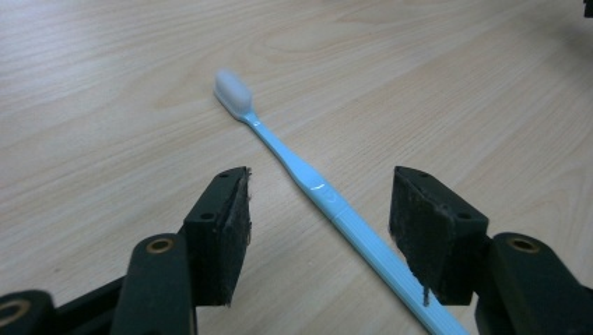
How far off is pixel x=83, y=277 from whoever took this picture? A rough figure will do.
approx. 12 cm
How far off is pixel x=127, y=122 from whoever took this picture? A rough figure will do.
approx. 16 cm
How far off is pixel x=211, y=25 from whoever took this picture? A rough figure will do.
approx. 21 cm
How far off is pixel x=301, y=172 from whoever took this picture? A rough figure will do.
approx. 16 cm
